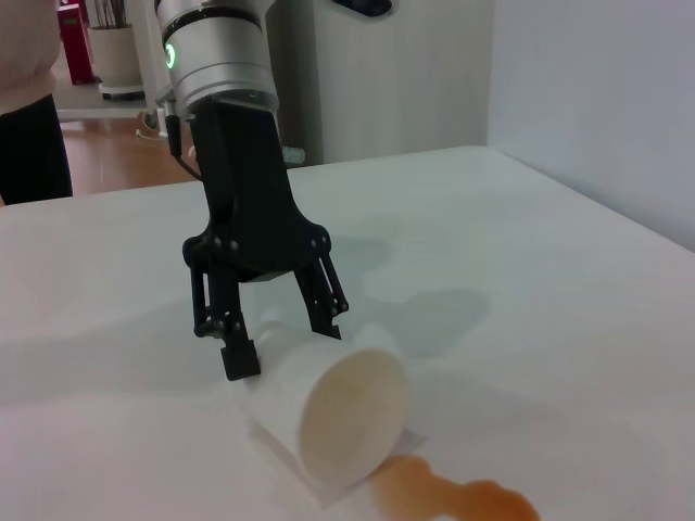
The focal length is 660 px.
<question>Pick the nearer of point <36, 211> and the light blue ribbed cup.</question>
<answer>No light blue ribbed cup in this image.</answer>
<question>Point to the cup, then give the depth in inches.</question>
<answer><337, 418>, 12.2 inches</answer>
